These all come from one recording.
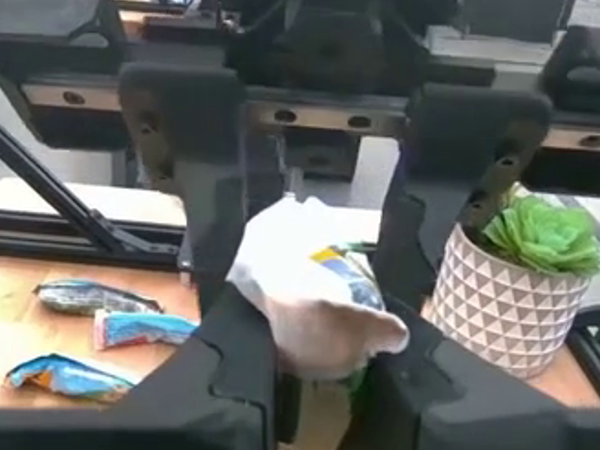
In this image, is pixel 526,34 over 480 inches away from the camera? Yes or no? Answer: No.
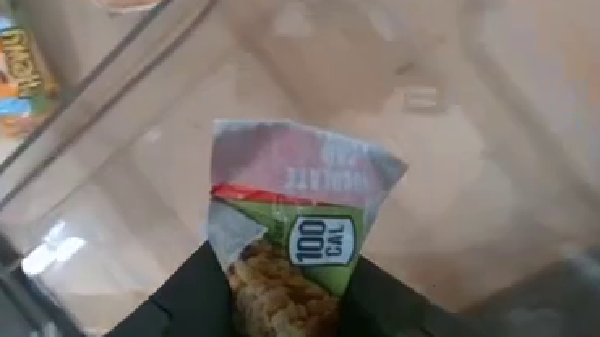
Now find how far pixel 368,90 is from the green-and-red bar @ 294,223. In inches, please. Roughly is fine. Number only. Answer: 6
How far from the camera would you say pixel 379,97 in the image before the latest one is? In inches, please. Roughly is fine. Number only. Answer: 6
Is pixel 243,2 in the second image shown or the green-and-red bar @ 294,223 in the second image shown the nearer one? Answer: green-and-red bar @ 294,223 in the second image shown
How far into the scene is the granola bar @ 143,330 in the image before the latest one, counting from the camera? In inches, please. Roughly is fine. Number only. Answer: 22
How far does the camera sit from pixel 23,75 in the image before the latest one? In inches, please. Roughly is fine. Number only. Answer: 6
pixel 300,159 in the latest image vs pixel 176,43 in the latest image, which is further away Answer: pixel 176,43 in the latest image
